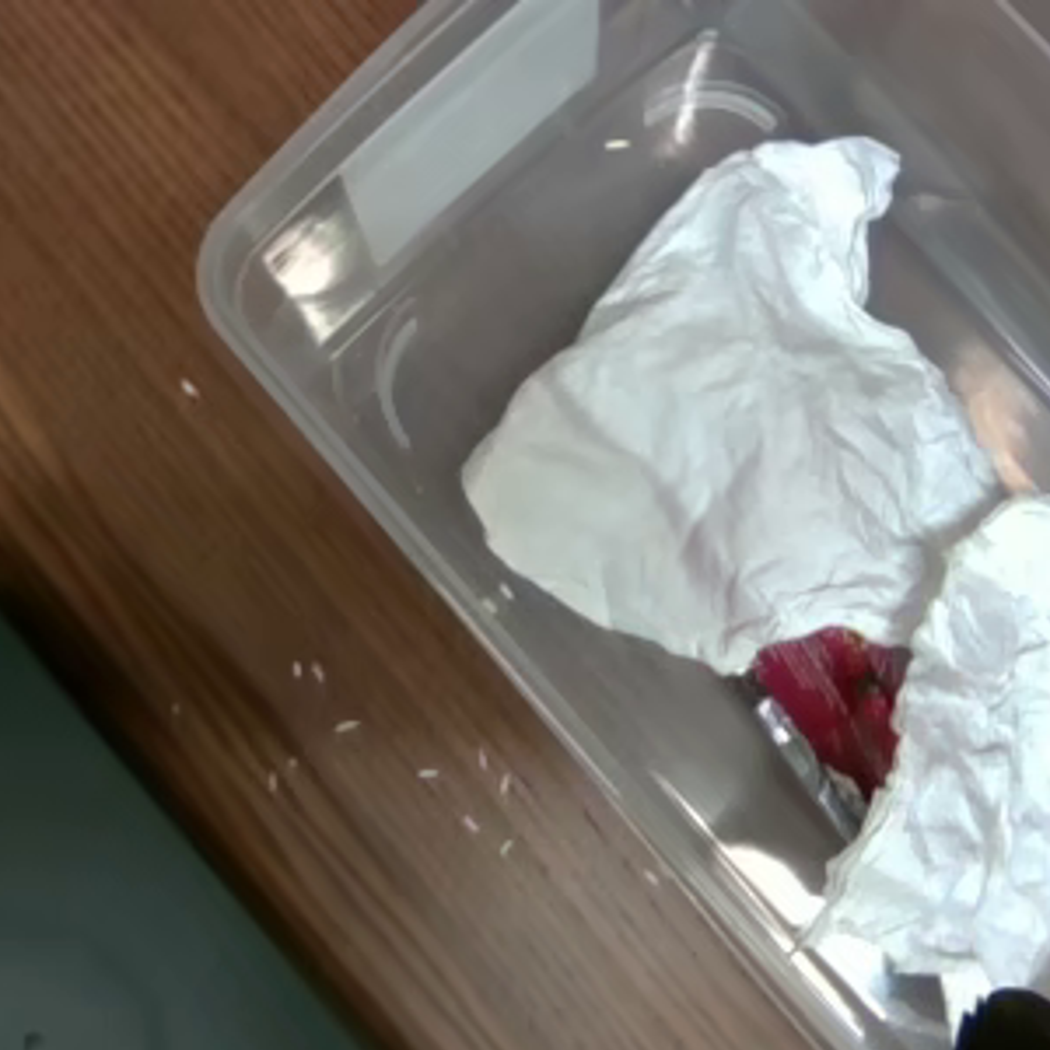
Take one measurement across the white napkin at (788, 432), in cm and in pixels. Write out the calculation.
Actual span ≈ 11.5 cm
Opposite edges: (614, 287), (937, 556)
Span in pixels = √((937 - 614)² + (556 - 287)²) = 420 px
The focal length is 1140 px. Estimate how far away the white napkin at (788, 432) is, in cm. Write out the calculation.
Depth = focal length × actual span / span in pixels = 1140 × 11.5 / 420 = 31.2 cm
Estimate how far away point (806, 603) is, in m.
0.302
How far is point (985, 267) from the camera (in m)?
0.331
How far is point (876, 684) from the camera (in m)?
0.300
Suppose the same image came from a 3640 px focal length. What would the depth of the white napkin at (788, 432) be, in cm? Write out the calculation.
Depth = focal length × actual span / span in pixels = 3640 × 11.5 / 420 = 99.7 cm
